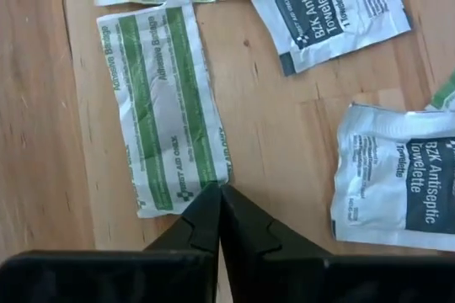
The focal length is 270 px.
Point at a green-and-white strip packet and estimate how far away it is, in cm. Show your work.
Position in the image: (173, 135)
Edges: (121, 118), (212, 99)
Span in pixels = √((212 − 121)² + (118 − 99)²) = 93 px
Physical span ≈ 3.9 cm
Depth = focal length × physical span ÷ span in pixels = 270 × 3.9 ÷ 93 = 11.3 cm
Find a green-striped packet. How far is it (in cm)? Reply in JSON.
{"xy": [447, 100], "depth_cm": 10.1}
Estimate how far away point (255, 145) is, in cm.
11.0
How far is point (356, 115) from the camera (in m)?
0.10
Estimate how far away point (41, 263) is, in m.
0.03
